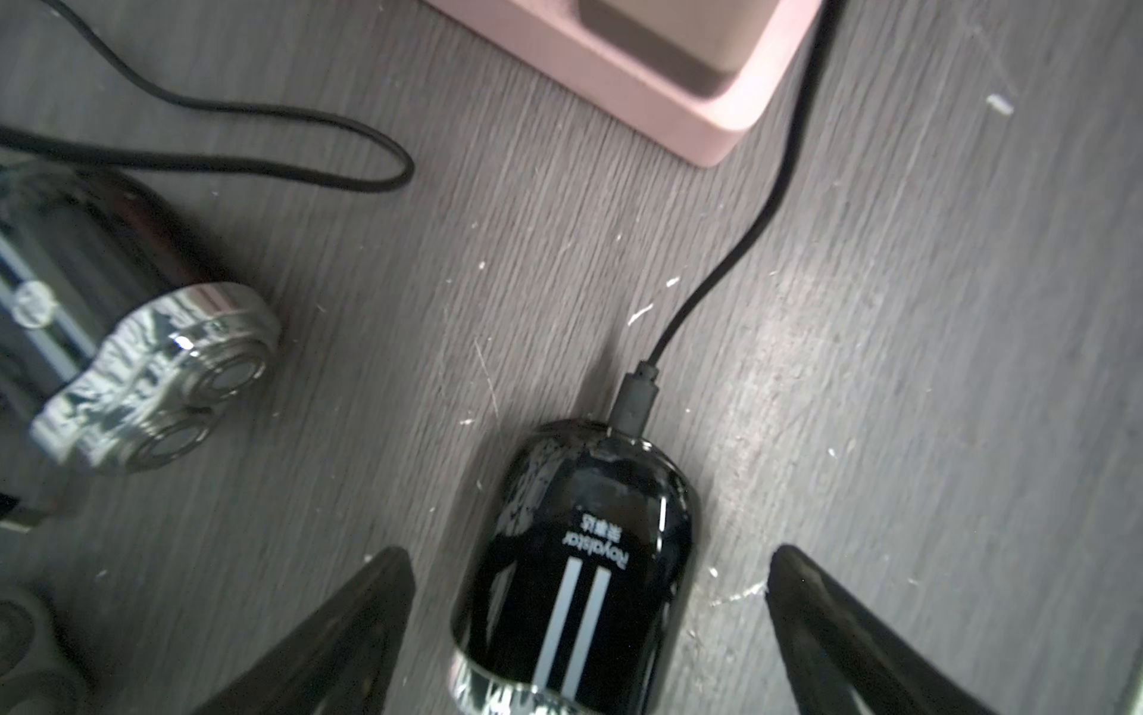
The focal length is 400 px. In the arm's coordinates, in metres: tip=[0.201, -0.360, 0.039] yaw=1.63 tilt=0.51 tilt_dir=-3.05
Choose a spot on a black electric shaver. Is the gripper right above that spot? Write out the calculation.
Black electric shaver: pixel (133, 341)
Where the gripper would land: (582, 570)
Gap right in the picture ≈ -0.104 m
Gap up in the picture ≈ 0.051 m
Picture right, in the arm's axes = (cos(yaw), sin(yaw)) = (cos(1.63), sin(1.63)) = (-0.059, 0.998)
Picture up, in the arm's axes = (-sin(yaw), cos(yaw)) = (-0.998, -0.059)
Move = gap right * picture right + gap up * picture up = -0.104 * (-0.059, 0.998) + 0.051 * (-0.998, -0.059) = (-0.045, -0.107) m
Goal = tip + move = (0.201, -0.360) + (-0.045, -0.107) = (0.156, -0.467) m
Length of the move = sqrt((-0.045)^2 + (-0.107)^2) = 0.116 m
Lined up (within 0.02 m)? 0.116 >= 0.02, so no
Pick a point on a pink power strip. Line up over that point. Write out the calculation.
Pink power strip: pixel (700, 127)
Where the gripper would land: (582, 570)
Gap right in the picture ≈ 0.031 m
Gap up in the picture ≈ 0.102 m
Picture right, in the arm's axes = (cos(yaw), sin(yaw)) = (cos(1.63), sin(1.63)) = (-0.059, 0.998)
Picture up, in the arm's axes = (-sin(yaw), cos(yaw)) = (-0.998, -0.059)
Move = gap right * picture right + gap up * picture up = 0.031 * (-0.059, 0.998) + 0.102 * (-0.998, -0.059) = (-0.104, 0.025) m
Goal = tip + move = (0.201, -0.360) + (-0.104, 0.025) = (0.097, -0.335) m
Length of the move = sqrt((-0.104)^2 + 0.025^2) = 0.107 m
Lined up to begin with (within 0.02 m)? 0.107 >= 0.02, so no
